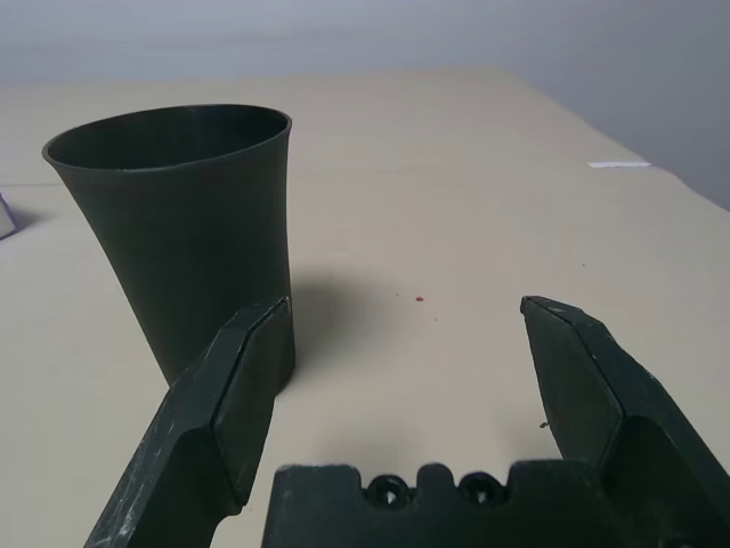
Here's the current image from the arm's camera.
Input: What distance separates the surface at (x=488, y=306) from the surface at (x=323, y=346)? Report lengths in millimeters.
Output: approx. 94 millimeters
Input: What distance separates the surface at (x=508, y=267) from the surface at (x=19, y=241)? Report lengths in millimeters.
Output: approx. 355 millimeters
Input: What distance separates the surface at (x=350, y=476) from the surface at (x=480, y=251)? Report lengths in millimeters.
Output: approx. 254 millimeters
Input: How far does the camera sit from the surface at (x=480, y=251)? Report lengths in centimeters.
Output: approx. 30.0 centimeters
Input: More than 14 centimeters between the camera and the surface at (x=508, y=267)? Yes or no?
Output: yes
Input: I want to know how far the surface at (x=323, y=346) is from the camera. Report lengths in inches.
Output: approx. 8.9 inches
